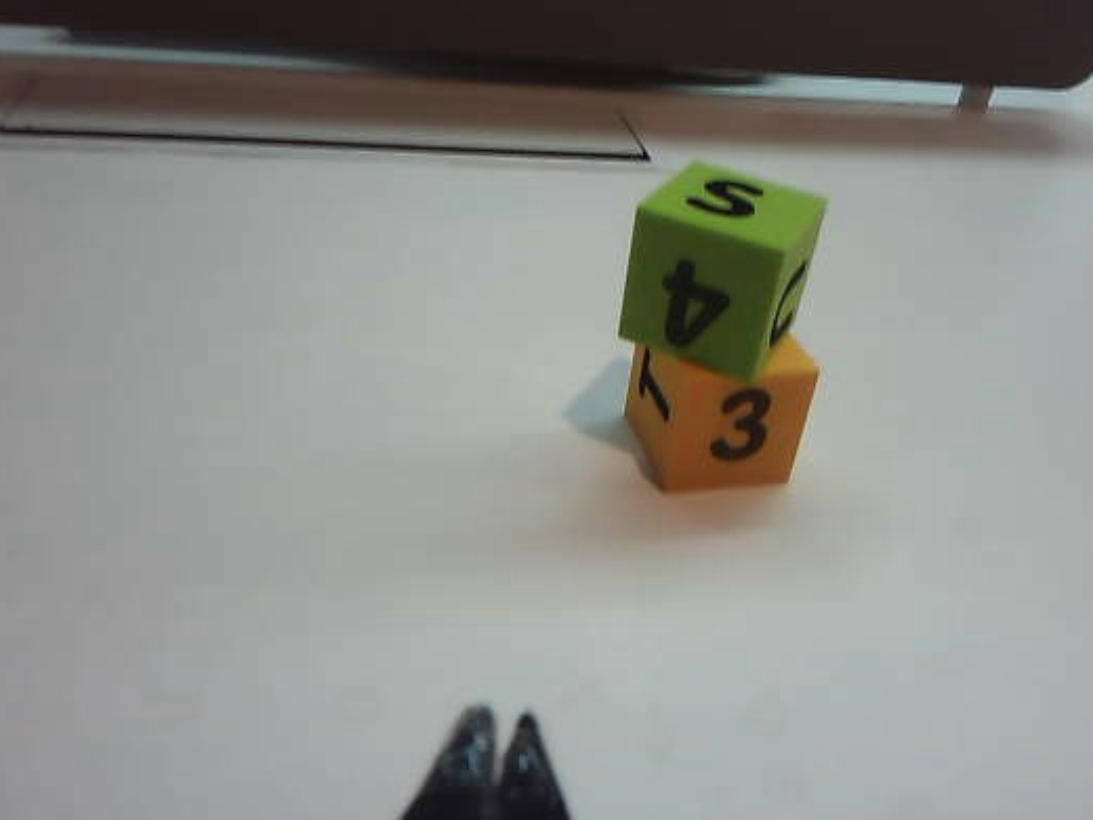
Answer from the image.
distance from camera to the block seen at (726, 238): 0.30 meters
grip width for the block seen at (726, 238): 0.06 meters
